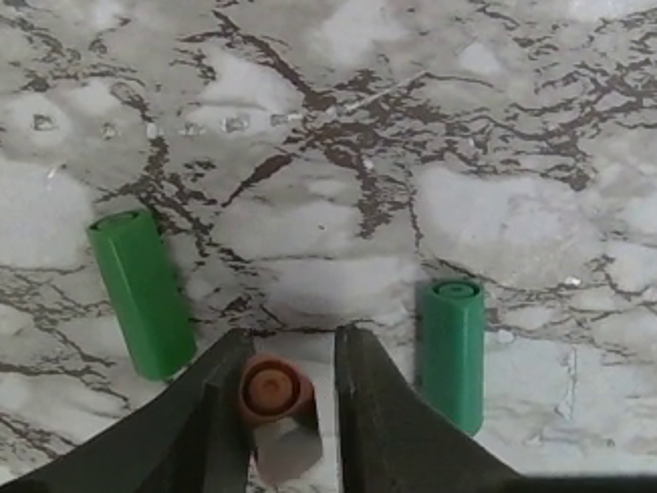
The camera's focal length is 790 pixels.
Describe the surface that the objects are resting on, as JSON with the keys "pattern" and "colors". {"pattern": "marbled with dark veins", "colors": ["white", "grey", "brown"]}
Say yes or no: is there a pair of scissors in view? No, there are no scissors in view.
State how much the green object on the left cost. I can't tell its price from the photo.
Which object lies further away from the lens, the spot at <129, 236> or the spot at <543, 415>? spot at <543, 415>
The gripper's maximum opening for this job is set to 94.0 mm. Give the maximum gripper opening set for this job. 94.0 mm
